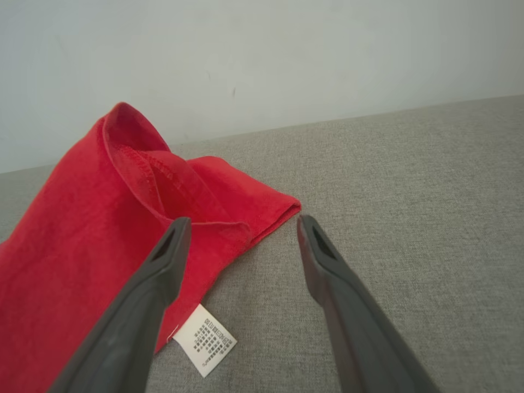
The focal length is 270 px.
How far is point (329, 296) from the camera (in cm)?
7.4
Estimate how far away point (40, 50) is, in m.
0.417
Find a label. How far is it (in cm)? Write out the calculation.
Position in the image: (204, 340)
Endpoints: (184, 323), (221, 360)
Size in the image = sqrt((221 - 184)^2 + (360 - 323)^2) = 52 px
Real size ≈ 3.0 cm
Distance = focal length * real size / size in the image = 270 * 3.0 / 52 = 15.6 cm
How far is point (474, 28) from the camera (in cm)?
33.8
